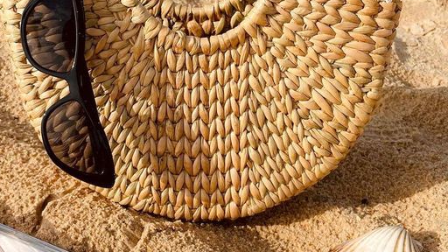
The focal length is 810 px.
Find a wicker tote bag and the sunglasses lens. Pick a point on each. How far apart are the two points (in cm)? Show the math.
Wicker tote bag: pixel (220, 70), depth ≈ 55.6 cm
Sunglasses lens: pixel (52, 31), depth ≈ 52.4 cm
Gap in the image plane ≈ 11.1 cm
Depth gap = 55.6 - 52.4 = 3.2 cm
Straight-line distance = √(gap in the image plane² + depth gap²) = √(11.1² + 3.2²) = 11.6 cm
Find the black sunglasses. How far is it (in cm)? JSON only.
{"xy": [67, 64], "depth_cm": 53.2}
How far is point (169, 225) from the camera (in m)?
0.624
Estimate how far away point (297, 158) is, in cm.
58.9
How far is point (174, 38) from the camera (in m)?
0.546
